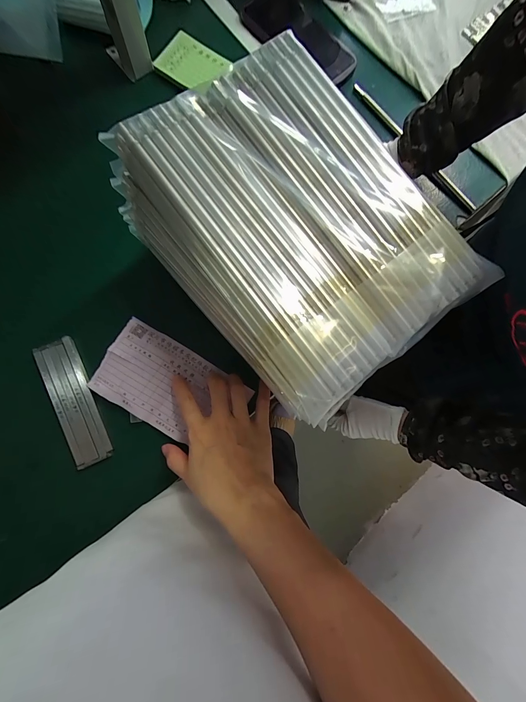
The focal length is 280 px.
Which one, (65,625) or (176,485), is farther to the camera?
(176,485)

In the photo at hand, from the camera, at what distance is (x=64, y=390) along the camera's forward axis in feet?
1.030

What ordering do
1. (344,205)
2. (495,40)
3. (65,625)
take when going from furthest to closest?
(495,40) > (344,205) > (65,625)

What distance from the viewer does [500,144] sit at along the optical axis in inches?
16.05

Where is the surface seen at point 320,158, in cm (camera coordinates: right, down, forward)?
(4.3, -14.3, 20.8)

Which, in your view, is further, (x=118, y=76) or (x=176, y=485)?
(x=118, y=76)

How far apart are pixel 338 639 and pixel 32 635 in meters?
0.157

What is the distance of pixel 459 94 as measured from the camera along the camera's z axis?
0.270 m

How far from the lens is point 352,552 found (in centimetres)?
100.7

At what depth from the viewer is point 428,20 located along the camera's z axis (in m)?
0.432

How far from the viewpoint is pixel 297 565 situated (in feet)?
0.617

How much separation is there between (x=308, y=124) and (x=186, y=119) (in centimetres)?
8.9

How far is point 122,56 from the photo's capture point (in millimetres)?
358

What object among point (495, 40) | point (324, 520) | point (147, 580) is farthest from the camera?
point (324, 520)

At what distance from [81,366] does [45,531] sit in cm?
17.8

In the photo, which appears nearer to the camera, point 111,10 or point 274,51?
point 274,51

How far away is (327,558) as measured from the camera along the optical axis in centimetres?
19.4

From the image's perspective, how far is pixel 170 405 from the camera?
0.324 m

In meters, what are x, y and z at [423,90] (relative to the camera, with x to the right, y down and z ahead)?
(0.234, -0.378, 0.408)

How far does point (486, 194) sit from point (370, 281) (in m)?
0.373

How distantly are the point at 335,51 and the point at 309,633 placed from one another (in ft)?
2.093

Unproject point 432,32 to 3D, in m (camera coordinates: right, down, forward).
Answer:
(0.257, -0.484, 0.427)

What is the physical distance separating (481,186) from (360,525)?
1.121 m
